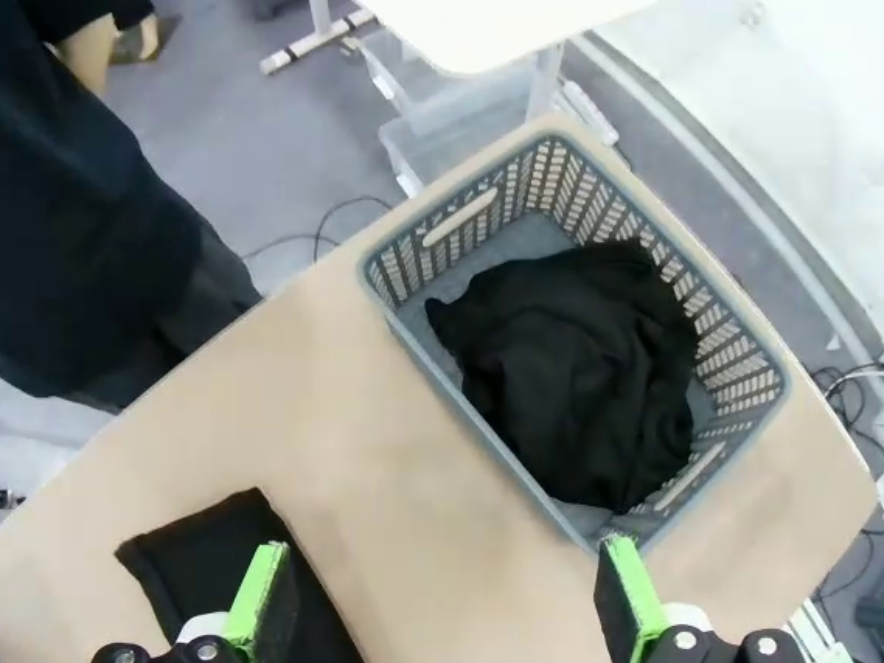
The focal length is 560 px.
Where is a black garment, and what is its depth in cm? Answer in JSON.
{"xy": [574, 345], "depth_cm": 44.0}
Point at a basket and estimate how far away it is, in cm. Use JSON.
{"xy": [552, 193], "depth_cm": 52.0}
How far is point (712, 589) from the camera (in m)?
0.467
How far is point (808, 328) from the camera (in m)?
1.464
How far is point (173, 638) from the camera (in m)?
0.427
